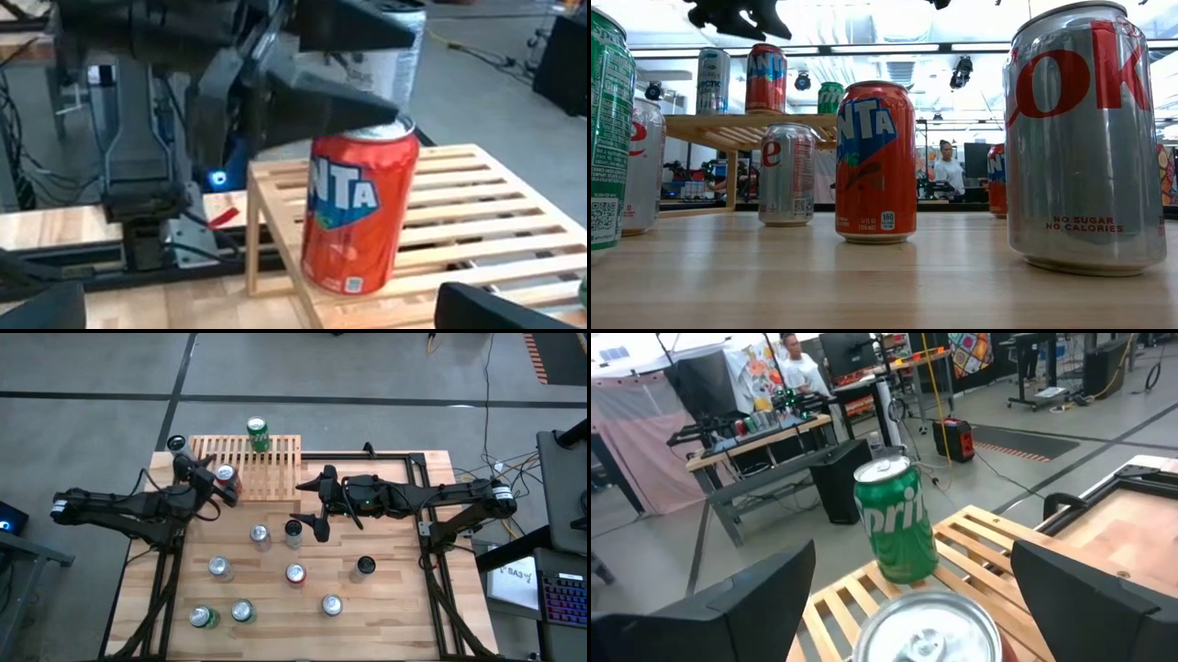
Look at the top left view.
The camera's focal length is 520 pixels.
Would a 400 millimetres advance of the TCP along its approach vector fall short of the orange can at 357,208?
no
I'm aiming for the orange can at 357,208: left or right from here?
In this image, the orange can at 357,208 sits on the gripper's right.
